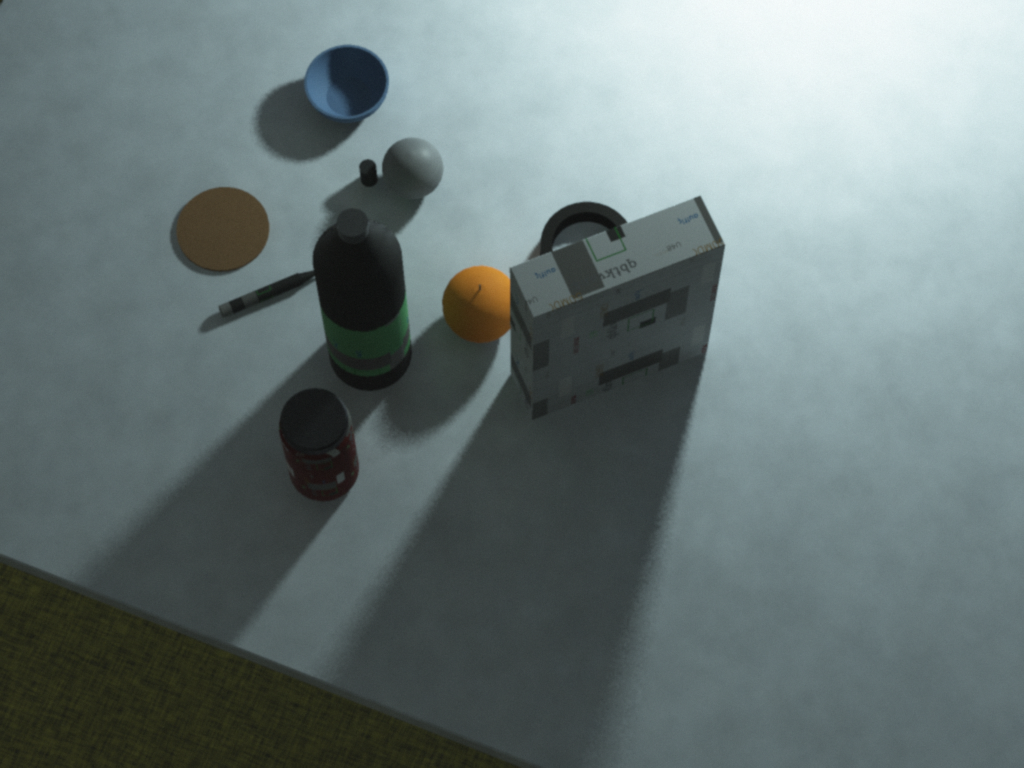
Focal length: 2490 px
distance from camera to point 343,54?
About 276 cm
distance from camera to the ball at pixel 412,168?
About 266 cm
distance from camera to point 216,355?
About 265 cm
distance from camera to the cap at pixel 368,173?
About 270 cm
